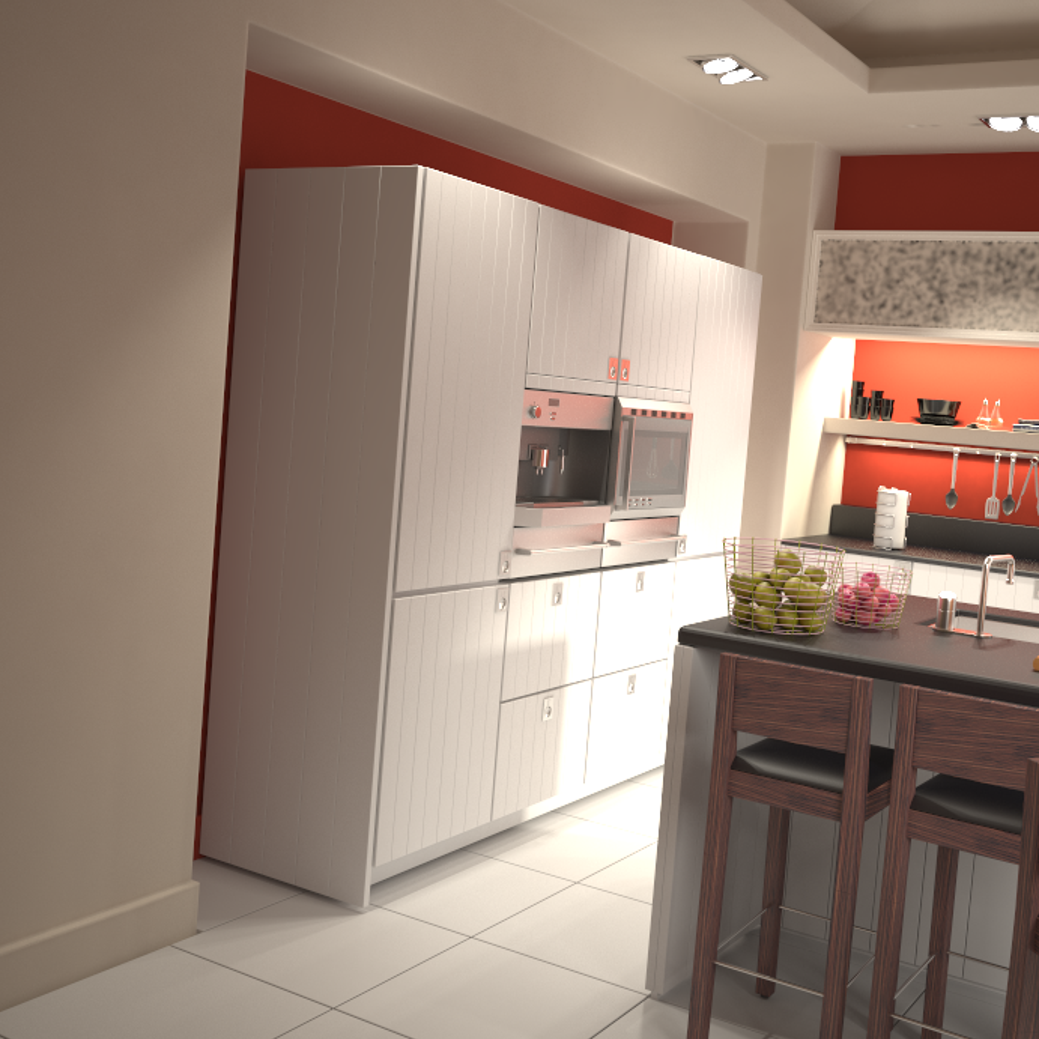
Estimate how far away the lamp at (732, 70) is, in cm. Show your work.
Edges: (691, 60), (764, 79)
Actual size ≈ 30.3 cm
Apparent size = √((764 - 691)² + (79 - 60)²) = 75 px
Focal length ≈ 1330 px
Depth = focal length × actual size / apparent size = 1330 × 30.3 / 75 = 537.3 cm
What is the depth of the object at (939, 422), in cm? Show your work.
Edges: (917, 421), (957, 422)
Actual size ≈ 21.2 cm
Apparent size = √((957 - 917)² + (422 - 421)²) = 40 px
Depth = focal length × actual size / apparent size = 1330 × 21.2 / 40 = 704.9 cm
